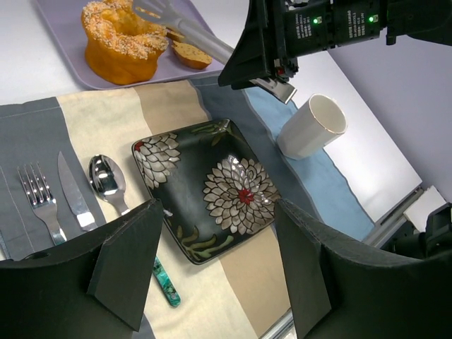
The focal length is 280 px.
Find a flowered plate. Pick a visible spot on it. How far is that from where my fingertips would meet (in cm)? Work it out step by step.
Where the fingertips would meet: pixel (217, 203), depth ≈ 14.9 cm
Flowered plate: pixel (215, 191), depth ≈ 42.2 cm
Forward = object depth − fingertip depth = 42.2 − 14.9 = 27.3 cm
Right of the fingertips ≈ -1.3 cm
Down from the fingertips ≈ 1.0 cm
Straight-line distance = √(forward² + right² + down²) = √(27.3² + (-1.3)² + 1.0²) = 27.3 cm
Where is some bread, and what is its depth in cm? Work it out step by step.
Pixel: (192, 56)
Edge pixels: (172, 47), (208, 65)
Apparent size = √((208 − 172)² + (65 − 47)²) = 40 px
Real size ≈ 7.2 cm
Distance = focal length × real size / apparent size = 280 × 7.2 / 40 = 50.4 cm
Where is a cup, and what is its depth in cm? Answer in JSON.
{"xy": [318, 123], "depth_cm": 43.9}
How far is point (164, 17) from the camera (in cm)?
38.5
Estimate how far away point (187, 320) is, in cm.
32.8
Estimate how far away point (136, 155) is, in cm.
37.2
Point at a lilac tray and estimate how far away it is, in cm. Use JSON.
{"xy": [61, 14], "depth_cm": 45.0}
